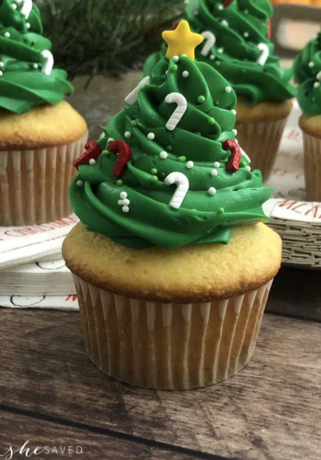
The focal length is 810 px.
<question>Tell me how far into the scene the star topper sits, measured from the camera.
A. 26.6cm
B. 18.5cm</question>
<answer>A.</answer>
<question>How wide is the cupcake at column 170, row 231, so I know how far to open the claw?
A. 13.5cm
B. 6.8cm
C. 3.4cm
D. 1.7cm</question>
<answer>B.</answer>
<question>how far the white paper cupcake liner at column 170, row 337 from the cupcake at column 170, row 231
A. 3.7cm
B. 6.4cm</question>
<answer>A.</answer>
